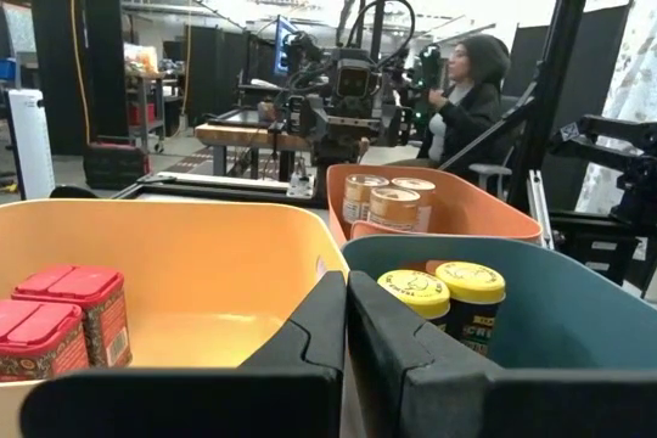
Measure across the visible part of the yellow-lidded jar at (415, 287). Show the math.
Actual size: about 4.6 cm
Opposite edges: (394, 271), (448, 311)
Apparent size = sqrt((448 - 394)^2 + (311 - 271)^2) = 67 px
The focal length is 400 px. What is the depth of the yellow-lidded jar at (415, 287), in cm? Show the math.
Depth = focal length * actual size / apparent size = 400 * 4.6 / 67 = 27.5 cm
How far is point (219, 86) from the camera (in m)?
4.182
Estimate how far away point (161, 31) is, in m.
4.369
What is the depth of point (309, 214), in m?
0.364
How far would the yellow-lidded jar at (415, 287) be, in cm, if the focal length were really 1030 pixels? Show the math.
Depth = focal length * actual size / apparent size = 1030 * 4.6 / 67 = 70.7 cm
